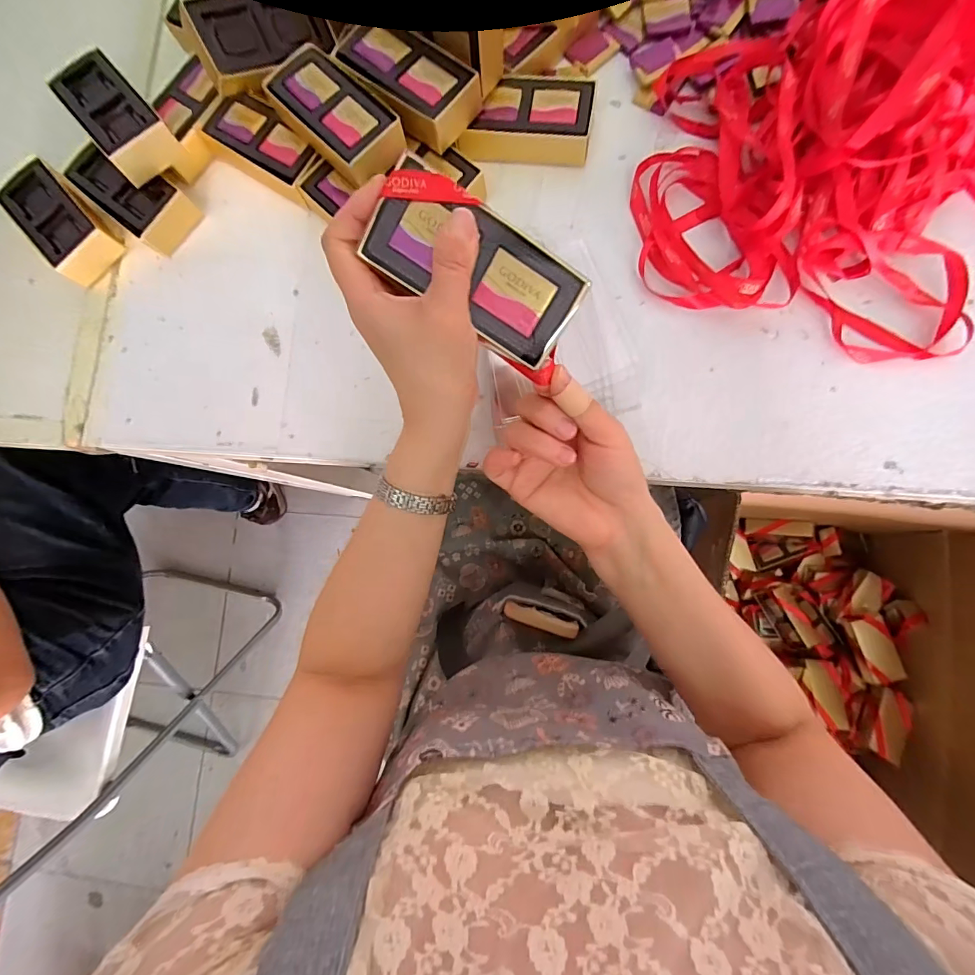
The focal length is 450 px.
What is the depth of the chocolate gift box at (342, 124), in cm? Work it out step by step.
Edges: (283, 62), (393, 167)
True size: about 12.6 cm
Size in the image = sqrt((393 - 283)^2 + (167 - 62)^2) = 152 px
Distance = focal length * true size / size in the image = 450 * 12.6 / 152 = 37.3 cm
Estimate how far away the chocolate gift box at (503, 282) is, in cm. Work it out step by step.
Edges: (379, 198), (566, 326)
True size: about 12.6 cm
Size in the image = sqrt((566 - 379)^2 + (326 - 198)^2) = 227 px
Distance = focal length * true size / size in the image = 450 * 12.6 / 227 = 25.0 cm
